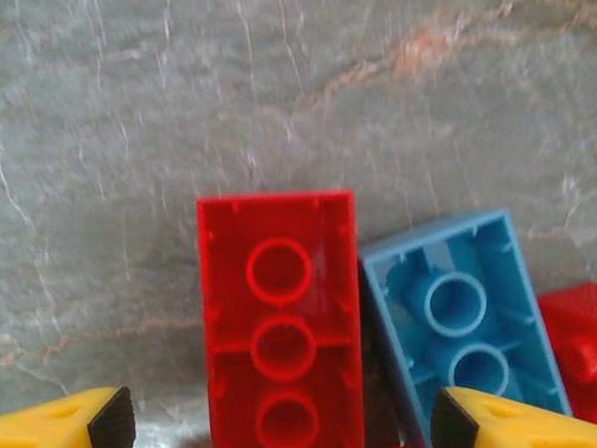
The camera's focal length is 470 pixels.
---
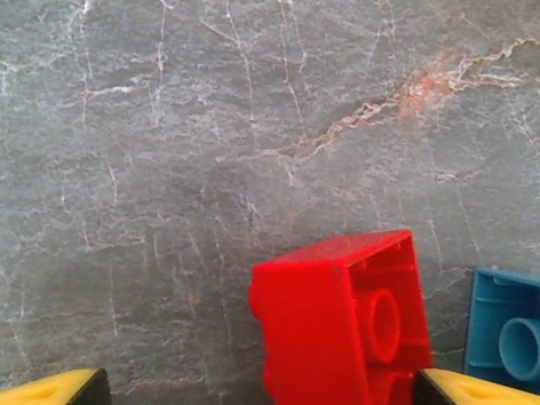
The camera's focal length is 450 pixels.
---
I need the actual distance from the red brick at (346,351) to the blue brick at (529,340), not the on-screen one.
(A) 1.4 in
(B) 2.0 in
B
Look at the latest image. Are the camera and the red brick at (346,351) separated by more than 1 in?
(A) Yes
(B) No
A
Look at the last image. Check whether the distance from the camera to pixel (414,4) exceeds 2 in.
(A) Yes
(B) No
A
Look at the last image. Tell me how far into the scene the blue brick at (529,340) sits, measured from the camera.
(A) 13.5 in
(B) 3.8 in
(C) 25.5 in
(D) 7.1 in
B
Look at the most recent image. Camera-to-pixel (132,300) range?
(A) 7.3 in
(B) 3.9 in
B
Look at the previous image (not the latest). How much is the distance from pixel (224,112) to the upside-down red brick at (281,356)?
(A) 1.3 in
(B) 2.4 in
B
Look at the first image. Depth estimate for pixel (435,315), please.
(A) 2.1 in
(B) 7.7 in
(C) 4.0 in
C
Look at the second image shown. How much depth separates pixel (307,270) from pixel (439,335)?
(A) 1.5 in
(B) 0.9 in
A
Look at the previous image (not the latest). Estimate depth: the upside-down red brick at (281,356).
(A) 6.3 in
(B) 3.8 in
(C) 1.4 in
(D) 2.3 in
B
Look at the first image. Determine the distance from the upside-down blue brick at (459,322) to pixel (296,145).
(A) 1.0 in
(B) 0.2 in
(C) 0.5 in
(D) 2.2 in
D
